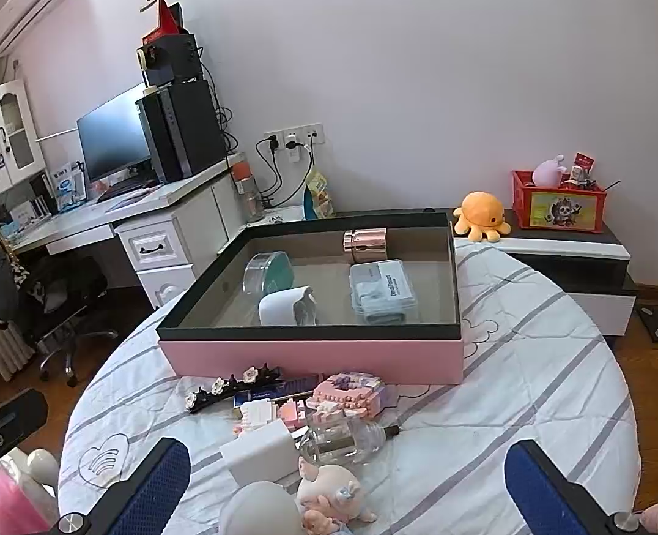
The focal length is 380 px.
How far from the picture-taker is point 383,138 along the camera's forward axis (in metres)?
1.401

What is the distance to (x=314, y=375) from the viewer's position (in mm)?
308

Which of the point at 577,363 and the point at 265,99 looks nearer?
the point at 577,363

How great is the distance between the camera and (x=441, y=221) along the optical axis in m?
0.456

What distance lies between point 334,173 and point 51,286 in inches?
57.54

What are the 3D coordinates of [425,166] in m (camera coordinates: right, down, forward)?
(0.369, -0.402, 1.406)

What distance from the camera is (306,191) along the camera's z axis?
1373 millimetres

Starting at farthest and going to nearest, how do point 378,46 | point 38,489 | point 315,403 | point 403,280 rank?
point 378,46, point 38,489, point 403,280, point 315,403

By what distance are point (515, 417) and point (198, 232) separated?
4.056 feet

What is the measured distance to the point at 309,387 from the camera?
29.4cm

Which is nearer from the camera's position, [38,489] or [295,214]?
[38,489]

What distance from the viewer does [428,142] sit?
4.467 ft

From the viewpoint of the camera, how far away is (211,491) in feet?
0.746

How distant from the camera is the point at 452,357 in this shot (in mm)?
268

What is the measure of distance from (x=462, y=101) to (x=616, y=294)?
0.869m

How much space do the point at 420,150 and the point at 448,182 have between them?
166mm

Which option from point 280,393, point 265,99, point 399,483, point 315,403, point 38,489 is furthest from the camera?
point 265,99

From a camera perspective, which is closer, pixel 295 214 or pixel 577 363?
pixel 577 363

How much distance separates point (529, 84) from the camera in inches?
44.60

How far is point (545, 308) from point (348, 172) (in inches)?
49.19

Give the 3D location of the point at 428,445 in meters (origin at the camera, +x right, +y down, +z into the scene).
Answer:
(0.070, 0.121, 0.234)

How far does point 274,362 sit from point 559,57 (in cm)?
144.4

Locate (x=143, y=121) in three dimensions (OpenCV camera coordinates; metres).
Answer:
(-0.685, -0.573, 1.219)
